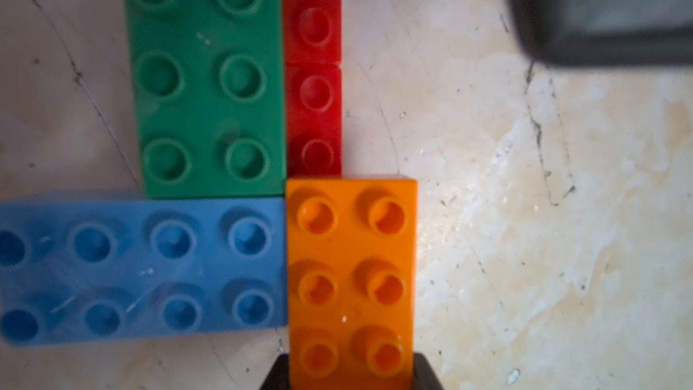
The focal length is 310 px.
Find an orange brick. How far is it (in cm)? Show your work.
Location: (348, 218)
Edge pixels: (288, 308), (413, 308)
Apparent span = 413 − 288 = 125 px
Physical span ≈ 3.0 cm
Depth = focal length × physical span / apparent span = 310 × 3.0 / 125 = 7.4 cm
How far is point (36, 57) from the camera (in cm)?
9.3
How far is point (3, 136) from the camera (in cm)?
9.5
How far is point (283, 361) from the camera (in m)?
0.089
